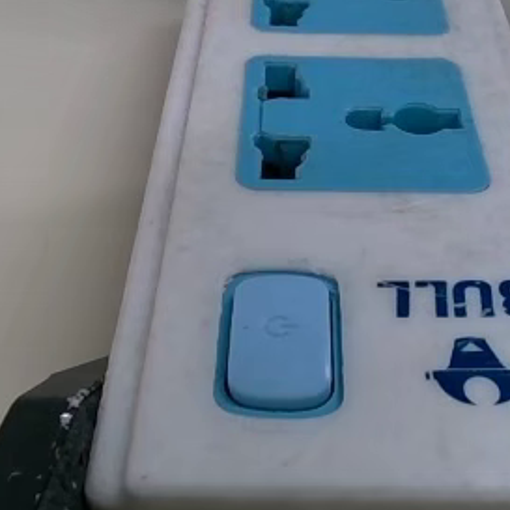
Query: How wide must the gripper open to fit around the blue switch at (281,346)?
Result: It measures about 1.1 centimeters.
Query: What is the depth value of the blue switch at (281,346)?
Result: It's about 7.5 centimeters away.
